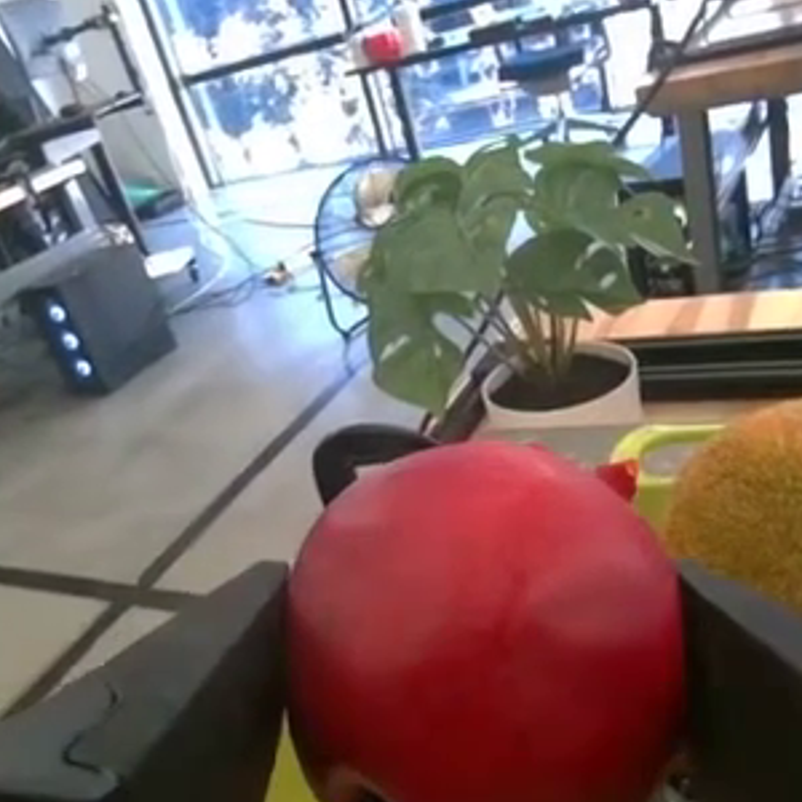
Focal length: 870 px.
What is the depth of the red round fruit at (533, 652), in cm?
9.5
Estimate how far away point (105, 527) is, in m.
2.583
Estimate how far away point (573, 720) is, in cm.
8.6
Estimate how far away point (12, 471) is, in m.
3.156
